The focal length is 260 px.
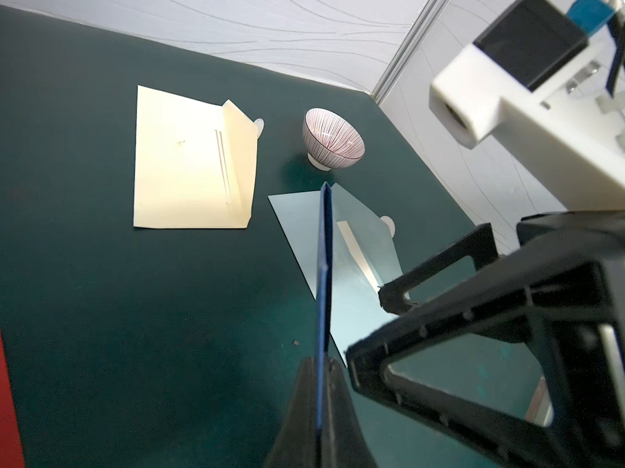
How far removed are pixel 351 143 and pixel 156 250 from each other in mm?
351

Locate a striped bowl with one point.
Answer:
[332,138]

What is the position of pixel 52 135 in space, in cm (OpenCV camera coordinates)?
(-28.7, -10.2, 29.7)

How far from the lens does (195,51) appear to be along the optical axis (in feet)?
1.644

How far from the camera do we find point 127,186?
29.9cm

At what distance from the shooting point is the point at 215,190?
34.8 cm

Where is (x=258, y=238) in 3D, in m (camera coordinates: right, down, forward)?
(-0.068, 0.004, 0.332)

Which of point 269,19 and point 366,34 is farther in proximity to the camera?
point 366,34

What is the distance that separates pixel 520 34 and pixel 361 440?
155 mm

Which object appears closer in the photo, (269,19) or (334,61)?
(269,19)

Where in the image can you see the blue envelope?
(323, 263)

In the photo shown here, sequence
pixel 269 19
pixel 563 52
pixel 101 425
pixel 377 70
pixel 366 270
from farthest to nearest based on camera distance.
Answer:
pixel 377 70 > pixel 269 19 > pixel 366 270 > pixel 101 425 > pixel 563 52

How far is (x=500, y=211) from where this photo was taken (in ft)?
1.970

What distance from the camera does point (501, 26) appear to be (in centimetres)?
11.0

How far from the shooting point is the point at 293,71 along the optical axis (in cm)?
59.8

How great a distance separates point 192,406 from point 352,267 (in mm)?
229

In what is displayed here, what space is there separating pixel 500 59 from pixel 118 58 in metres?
0.533

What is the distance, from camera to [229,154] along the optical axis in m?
0.398

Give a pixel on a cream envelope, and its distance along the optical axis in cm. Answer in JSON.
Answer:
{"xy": [190, 162], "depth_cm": 35.6}

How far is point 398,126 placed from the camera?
2.547 ft
